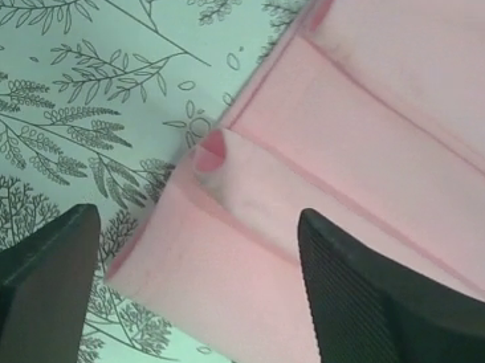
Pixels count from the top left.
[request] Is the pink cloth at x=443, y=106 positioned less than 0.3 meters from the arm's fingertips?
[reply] yep
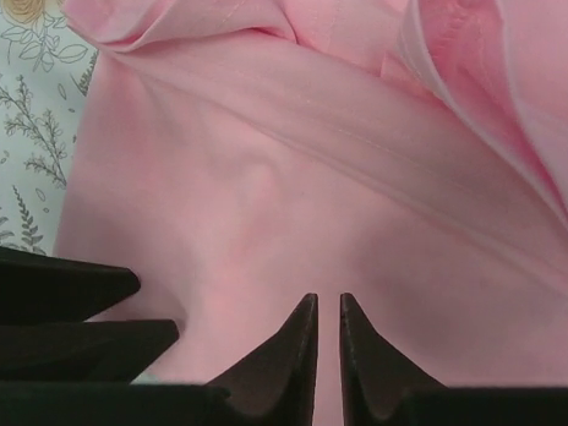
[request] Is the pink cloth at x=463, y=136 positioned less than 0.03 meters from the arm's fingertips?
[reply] nope
